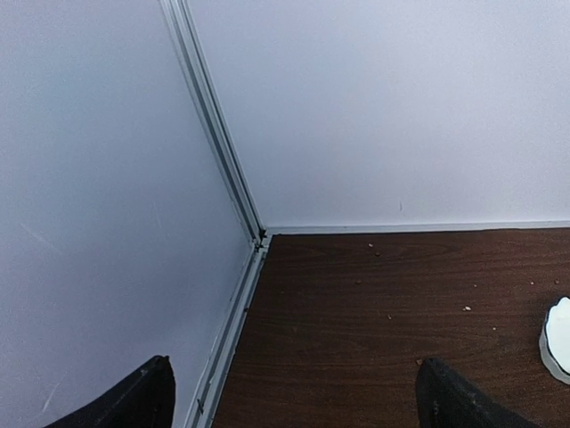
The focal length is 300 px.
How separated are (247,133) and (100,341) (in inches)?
16.24

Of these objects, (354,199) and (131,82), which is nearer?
(131,82)

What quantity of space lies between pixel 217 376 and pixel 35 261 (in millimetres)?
314

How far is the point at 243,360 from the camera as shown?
0.424 metres

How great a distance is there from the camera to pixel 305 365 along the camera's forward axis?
399mm

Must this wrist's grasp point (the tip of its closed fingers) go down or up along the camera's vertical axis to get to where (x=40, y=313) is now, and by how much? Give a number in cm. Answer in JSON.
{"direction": "down", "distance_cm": 3.1}

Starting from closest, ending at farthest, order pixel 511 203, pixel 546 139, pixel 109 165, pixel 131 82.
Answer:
pixel 109 165
pixel 131 82
pixel 546 139
pixel 511 203

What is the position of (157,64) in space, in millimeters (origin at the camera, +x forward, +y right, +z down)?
(361, -194, -227)

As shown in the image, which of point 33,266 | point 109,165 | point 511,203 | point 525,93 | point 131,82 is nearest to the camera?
point 33,266

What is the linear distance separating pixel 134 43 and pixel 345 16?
0.297 m

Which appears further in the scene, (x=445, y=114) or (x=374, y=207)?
(x=374, y=207)

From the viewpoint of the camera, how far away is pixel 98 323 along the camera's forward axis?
272 mm

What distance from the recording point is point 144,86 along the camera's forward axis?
34.2cm

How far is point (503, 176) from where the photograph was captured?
45.8cm

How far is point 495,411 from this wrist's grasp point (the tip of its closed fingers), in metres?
0.064

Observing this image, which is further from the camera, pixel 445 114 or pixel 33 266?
pixel 445 114

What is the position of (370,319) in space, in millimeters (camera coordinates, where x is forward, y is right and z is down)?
(433, 119, 148)

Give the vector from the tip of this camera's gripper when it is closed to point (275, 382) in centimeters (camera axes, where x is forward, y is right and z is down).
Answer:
(29.4, -2.5, 17.4)

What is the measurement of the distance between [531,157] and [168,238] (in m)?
0.626

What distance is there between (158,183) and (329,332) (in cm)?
33.0

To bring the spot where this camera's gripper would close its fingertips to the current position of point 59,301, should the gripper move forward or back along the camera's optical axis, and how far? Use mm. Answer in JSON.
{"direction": "forward", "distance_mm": 132}

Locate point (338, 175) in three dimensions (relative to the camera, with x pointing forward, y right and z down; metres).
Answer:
(0.545, 0.086, -0.088)

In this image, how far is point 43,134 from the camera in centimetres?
20.7

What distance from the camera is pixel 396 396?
333 millimetres

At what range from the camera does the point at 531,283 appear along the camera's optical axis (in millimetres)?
392

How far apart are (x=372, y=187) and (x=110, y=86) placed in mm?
458

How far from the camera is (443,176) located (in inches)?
19.40
